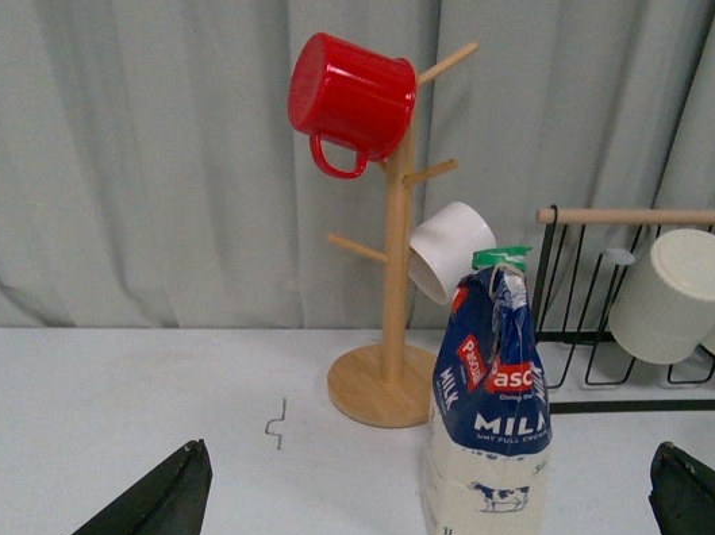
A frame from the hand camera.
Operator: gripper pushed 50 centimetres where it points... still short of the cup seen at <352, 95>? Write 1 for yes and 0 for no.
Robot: 0
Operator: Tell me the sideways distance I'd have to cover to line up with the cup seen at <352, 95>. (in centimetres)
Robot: left 2.2 centimetres
